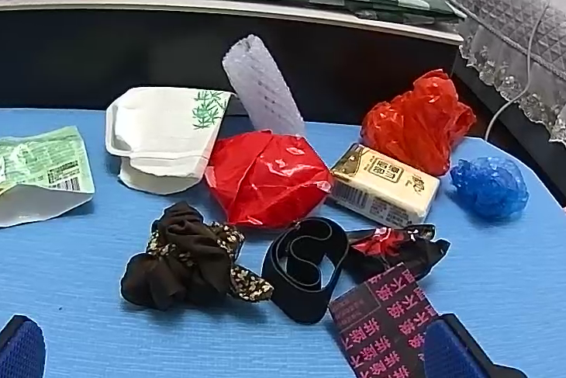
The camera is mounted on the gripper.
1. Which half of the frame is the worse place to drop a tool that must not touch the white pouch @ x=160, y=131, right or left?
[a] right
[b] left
[b] left
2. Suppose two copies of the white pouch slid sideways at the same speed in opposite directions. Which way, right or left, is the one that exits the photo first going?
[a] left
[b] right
[a] left
